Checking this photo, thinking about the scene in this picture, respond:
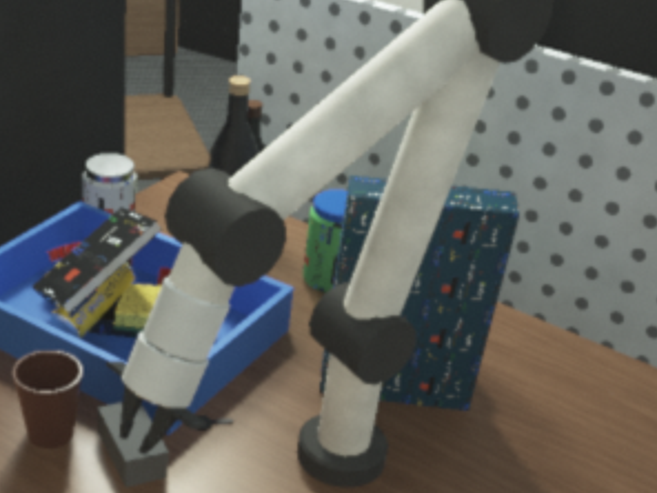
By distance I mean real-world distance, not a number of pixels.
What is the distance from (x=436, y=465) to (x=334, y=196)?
47.4cm

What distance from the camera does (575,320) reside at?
6.075 feet

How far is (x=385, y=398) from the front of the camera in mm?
1451

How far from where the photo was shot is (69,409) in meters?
1.265

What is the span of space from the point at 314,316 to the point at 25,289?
55.8 centimetres

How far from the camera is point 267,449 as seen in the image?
4.393 feet

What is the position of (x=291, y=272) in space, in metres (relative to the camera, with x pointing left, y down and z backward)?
(0.059, 0.041, -1.710)

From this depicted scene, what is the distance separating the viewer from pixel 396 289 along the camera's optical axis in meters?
1.189

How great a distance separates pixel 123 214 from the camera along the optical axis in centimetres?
153.7

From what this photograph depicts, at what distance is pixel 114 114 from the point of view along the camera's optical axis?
77.81 inches

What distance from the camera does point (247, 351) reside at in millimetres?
1467

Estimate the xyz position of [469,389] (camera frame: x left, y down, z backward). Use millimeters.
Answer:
(-187, 191, -1438)

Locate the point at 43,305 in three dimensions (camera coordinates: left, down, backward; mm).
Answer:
(425, 85, -1547)

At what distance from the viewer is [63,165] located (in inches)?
74.79
